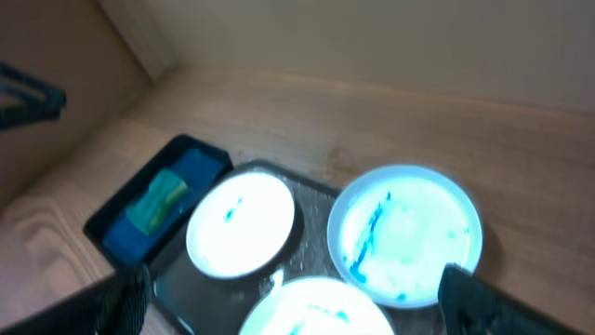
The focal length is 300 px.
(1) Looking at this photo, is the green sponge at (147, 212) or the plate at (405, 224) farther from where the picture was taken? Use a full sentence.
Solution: Between the plate at (405, 224) and the green sponge at (147, 212), the one that lies farther from the camera is the green sponge.
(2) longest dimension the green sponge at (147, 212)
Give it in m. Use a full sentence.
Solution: Taking its longest dimension, the green sponge at (147, 212) measures about 0.113 m.
